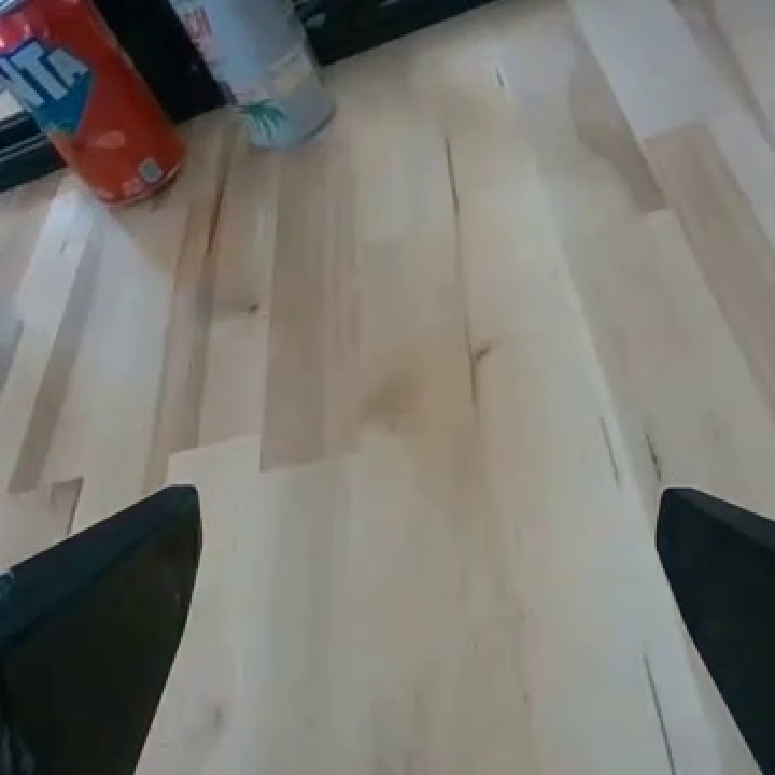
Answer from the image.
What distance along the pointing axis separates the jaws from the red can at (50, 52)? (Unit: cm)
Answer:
approximately 29.6 cm
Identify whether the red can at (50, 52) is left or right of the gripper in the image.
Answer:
left
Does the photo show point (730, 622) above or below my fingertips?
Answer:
below
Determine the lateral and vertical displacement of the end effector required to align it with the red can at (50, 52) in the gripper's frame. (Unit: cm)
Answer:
left 17.5 cm, then up 9.9 cm
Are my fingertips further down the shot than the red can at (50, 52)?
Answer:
yes
